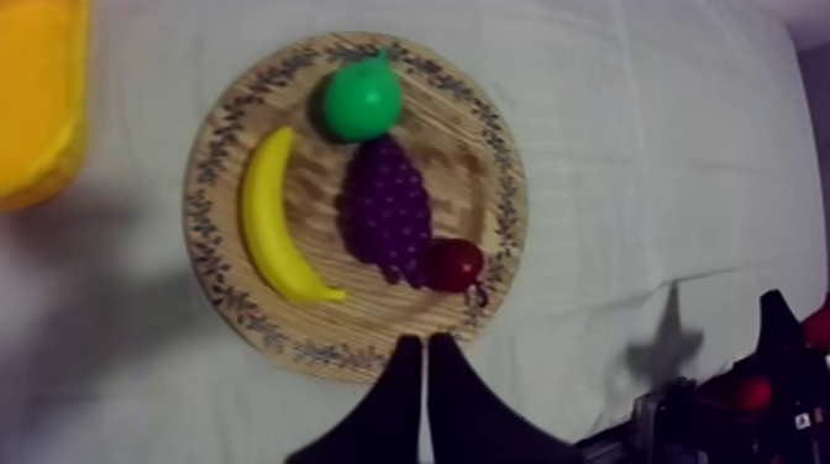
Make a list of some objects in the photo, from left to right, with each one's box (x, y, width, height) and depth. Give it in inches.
1. yellow plastic container: [0, 0, 90, 210], 12.6 in
2. round wooden plate: [184, 33, 343, 350], 18.5 in
3. yellow banana: [241, 127, 105, 175], 14.5 in
4. green toy fruit: [324, 51, 79, 91], 14.7 in
5. purple grape bunch: [340, 136, 92, 153], 15.3 in
6. red toy fruit: [422, 239, 65, 67], 16.4 in

